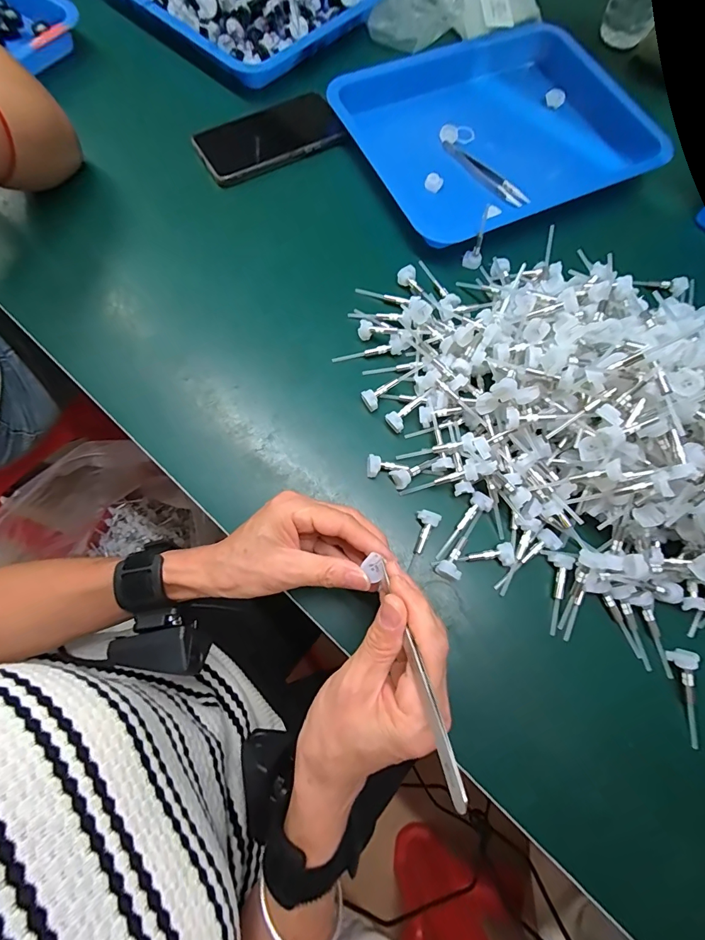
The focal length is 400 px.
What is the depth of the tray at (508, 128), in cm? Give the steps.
Edge pixels: (327, 91), (672, 156)
Real size parallel to the image plane: about 40.0 cm
Size in pixels = sqrt((672 - 327)^2 + (156 - 91)^2) = 351 px
Depth = focal length * real size / size in pixels = 400 * 40.0 / 351 = 45.6 cm
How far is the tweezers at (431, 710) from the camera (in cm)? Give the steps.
Edge pixels: (407, 628), (465, 815)
Real size parallel to the image plane: about 10.8 cm
Size in pixels = sqrt((465 - 407)^2 + (815 - 628)^2) = 196 px
Depth = focal length * real size / size in pixels = 400 * 10.8 / 196 = 22.0 cm
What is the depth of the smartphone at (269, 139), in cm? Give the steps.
Edge pixels: (203, 162), (335, 115)
Real size parallel to the image plane: about 16.0 cm
Size in pixels = sqrt((335 - 203)^2 + (162 - 115)^2) = 140 px
Depth = focal length * real size / size in pixels = 400 * 16.0 / 140 = 45.7 cm
